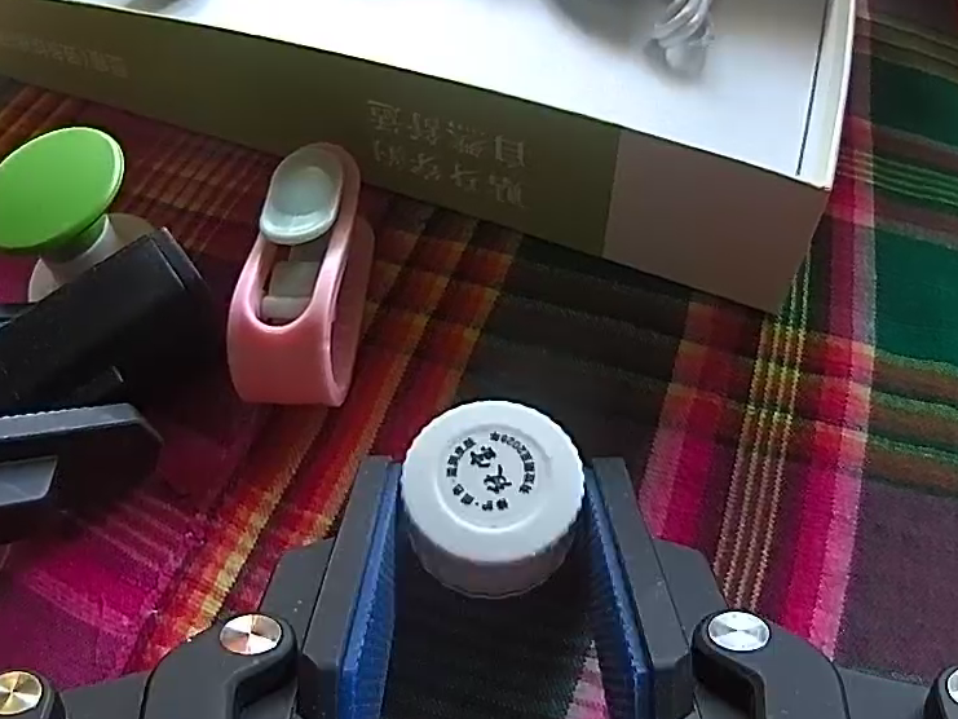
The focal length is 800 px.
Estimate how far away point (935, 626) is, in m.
0.112
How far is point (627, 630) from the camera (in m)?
0.081
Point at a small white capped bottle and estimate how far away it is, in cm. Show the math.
Position in the image: (493, 495)
Edge pixels: (493, 401), (493, 599)
Size in pixels = 599 - 401 = 198 px
Real size ≈ 3.0 cm
Depth = focal length * real size / size in pixels = 800 * 3.0 / 198 = 12.1 cm
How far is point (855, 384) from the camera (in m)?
0.142
